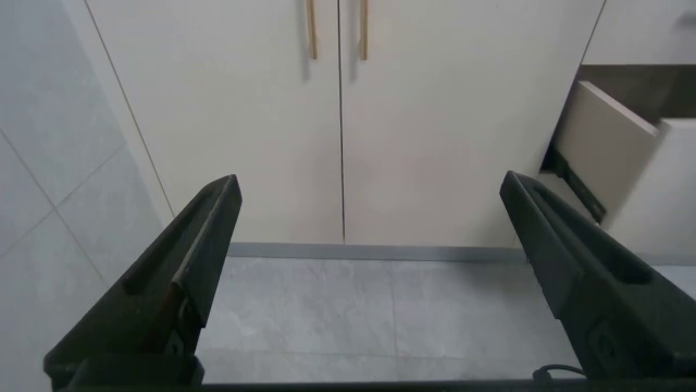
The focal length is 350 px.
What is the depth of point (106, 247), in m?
0.663
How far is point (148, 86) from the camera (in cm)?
63.1
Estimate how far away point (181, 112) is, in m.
0.663
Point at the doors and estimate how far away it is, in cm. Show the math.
Pixel: (436, 109)
Edge pixels: (343, 123), (556, 123)
Span in pixels = 556 − 343 = 213 px
Real span ≈ 40.0 cm
Distance from the camera = focal length × real span ÷ span in pixels = 350 × 40.0 ÷ 213 = 65.7 cm
